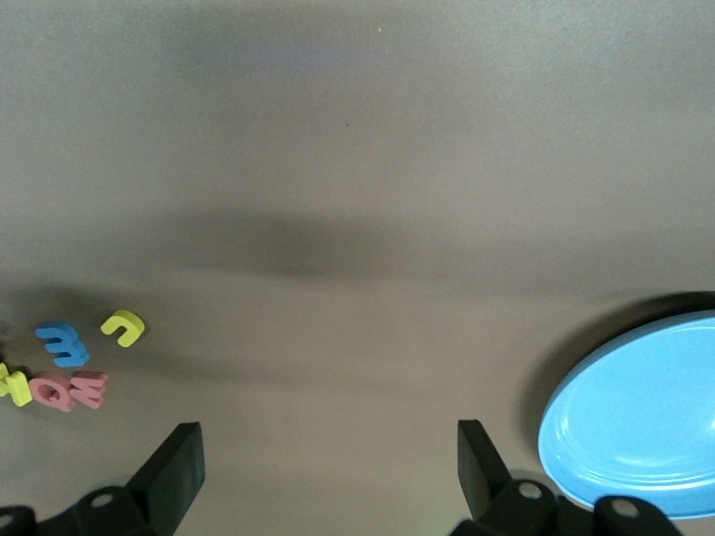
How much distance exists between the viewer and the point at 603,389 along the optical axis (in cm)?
29.4

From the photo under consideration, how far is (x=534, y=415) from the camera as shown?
320 millimetres

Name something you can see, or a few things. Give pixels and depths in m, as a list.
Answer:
- blue plate [637,414]: 0.305 m

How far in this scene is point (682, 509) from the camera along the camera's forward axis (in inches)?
12.81

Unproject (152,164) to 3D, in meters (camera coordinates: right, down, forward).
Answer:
(-0.118, -0.060, 0.244)

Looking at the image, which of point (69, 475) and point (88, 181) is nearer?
point (88, 181)

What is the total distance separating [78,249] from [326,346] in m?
0.173

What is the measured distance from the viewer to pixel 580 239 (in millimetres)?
247

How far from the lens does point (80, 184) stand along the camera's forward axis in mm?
253

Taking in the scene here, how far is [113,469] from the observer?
39.5 cm

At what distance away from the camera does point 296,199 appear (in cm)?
24.8

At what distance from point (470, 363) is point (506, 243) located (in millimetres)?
93

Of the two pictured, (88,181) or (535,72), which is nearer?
(535,72)

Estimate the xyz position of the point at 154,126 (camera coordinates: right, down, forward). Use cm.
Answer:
(-11.1, -7.7, 23.3)

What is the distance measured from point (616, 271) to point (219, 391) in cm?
28.7

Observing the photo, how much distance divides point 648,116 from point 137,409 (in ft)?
1.313

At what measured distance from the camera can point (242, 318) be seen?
294mm

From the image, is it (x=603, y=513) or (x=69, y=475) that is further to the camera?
(x=69, y=475)
